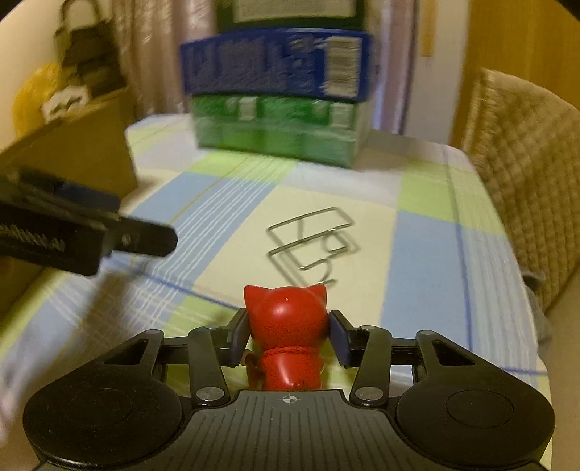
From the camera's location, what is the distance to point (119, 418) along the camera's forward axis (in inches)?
1.64

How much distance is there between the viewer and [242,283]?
21.4 cm

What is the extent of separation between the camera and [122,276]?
21.7 centimetres

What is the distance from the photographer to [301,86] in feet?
0.978

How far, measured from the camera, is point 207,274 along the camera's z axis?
0.726 feet

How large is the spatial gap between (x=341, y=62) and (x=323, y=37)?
3.8cm

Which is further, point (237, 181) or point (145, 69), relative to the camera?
point (145, 69)

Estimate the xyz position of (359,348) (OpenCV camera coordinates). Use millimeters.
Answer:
(26, 36, 95)

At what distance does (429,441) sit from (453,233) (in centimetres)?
27.3

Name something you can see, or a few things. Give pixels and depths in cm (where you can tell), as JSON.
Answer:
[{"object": "checked tablecloth", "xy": [417, 261], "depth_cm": 23.0}, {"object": "red cat figurine", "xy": [286, 326], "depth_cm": 12.0}, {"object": "wire stand", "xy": [312, 243]}]

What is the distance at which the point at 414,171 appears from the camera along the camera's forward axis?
361 millimetres

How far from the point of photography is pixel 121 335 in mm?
173

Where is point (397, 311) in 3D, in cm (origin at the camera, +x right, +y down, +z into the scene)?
(8.1, 4.6, 19.1)

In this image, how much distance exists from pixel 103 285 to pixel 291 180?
246 millimetres

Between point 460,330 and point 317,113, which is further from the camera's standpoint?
point 317,113

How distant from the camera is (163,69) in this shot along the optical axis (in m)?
1.292

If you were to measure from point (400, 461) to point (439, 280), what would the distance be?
0.682 ft

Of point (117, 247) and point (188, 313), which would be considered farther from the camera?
point (188, 313)
